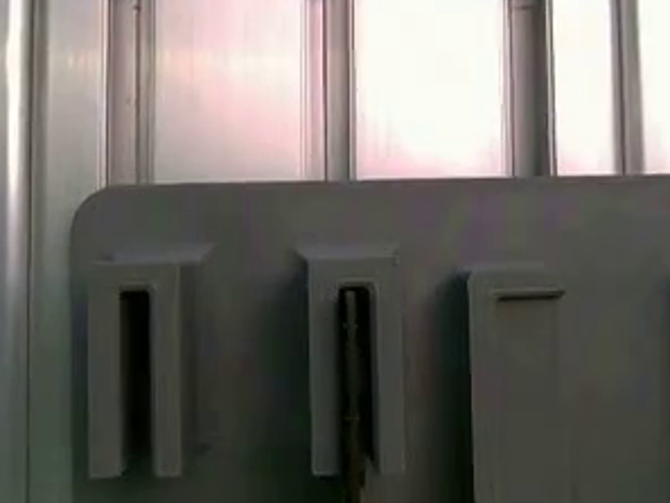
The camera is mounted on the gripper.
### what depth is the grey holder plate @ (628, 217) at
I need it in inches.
Relative to the camera, the grey holder plate @ (628, 217) sits at a depth of 6.8 in.

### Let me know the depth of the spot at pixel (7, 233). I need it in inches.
The spot at pixel (7, 233) is at a depth of 6.8 in.

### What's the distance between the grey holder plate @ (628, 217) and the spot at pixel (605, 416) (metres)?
Straight-line distance, the grey holder plate @ (628, 217) to the spot at pixel (605, 416): 0.038 m.

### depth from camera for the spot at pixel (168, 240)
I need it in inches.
The spot at pixel (168, 240) appears at a camera distance of 6.6 in.

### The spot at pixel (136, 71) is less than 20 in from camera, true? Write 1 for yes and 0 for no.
1

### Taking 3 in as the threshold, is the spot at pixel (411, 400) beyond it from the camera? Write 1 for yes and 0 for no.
1

